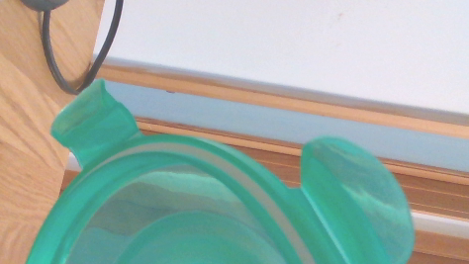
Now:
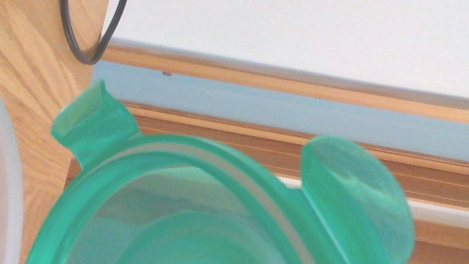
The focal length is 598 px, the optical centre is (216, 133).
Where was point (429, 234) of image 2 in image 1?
[443, 248]
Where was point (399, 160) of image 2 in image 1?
[409, 173]
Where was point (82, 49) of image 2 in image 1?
[69, 80]
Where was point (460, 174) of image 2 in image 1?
out of view
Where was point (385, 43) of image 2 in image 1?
[385, 62]
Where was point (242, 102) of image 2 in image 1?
[249, 116]
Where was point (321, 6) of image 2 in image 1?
[318, 26]
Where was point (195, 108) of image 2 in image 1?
[201, 122]
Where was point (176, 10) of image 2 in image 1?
[173, 32]
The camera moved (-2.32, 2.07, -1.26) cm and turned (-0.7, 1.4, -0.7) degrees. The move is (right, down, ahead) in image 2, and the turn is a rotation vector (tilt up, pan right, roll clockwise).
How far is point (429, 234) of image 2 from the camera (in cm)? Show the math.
Match in image 1: (443, 248)
Lens distortion: small
Corrected for the turn = (443, 248) rotated by (0.7, -1.4, 0.7) degrees = (425, 242)
Parallax in y = 242 - 234 = 8 px, too small to triangulate
Estimated depth ≈ 200.7 cm
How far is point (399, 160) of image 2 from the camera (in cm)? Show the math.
Match in image 1: (409, 173)
Lens distortion: small
Corrected for the turn = (409, 173) rotated by (0.7, -1.4, 0.7) degrees = (392, 168)
Parallax in y = 168 - 160 = 8 px, too small to triangulate
Estimated depth ≈ 183.2 cm
